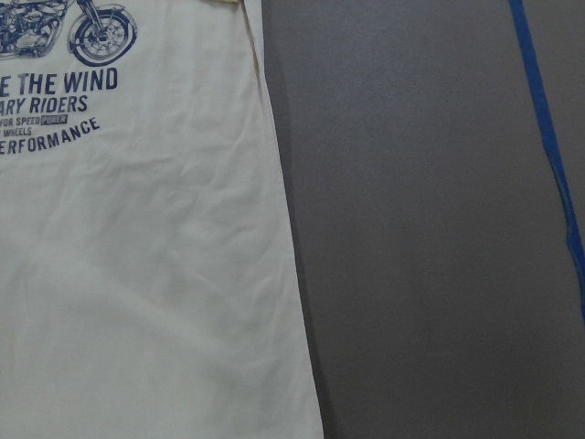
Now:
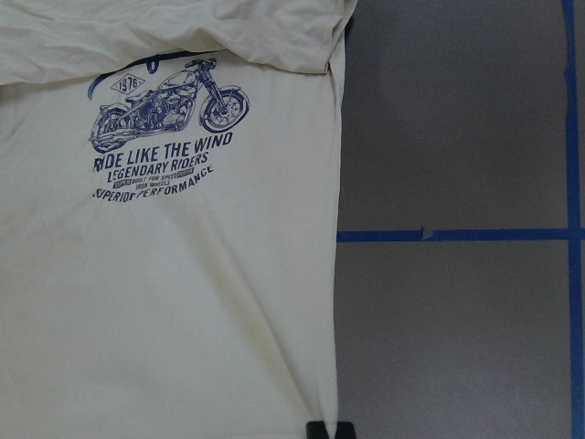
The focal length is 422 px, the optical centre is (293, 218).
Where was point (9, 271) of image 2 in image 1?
out of view
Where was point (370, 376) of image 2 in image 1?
out of view
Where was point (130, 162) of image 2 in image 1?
out of view
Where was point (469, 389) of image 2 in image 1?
out of view
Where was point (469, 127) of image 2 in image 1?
[448, 320]
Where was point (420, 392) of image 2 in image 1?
out of view
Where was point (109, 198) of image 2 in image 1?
out of view
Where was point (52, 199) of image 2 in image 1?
out of view
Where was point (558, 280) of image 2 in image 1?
out of view
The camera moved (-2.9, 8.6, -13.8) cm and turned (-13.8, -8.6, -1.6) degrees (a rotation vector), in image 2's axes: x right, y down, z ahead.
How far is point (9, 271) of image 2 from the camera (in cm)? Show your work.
Same point in image 1: out of view, so can't triangulate
Depth ≈ 44.7 cm
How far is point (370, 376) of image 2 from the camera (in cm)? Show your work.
Same point in image 1: out of view, so can't triangulate
Depth ≈ 39.3 cm
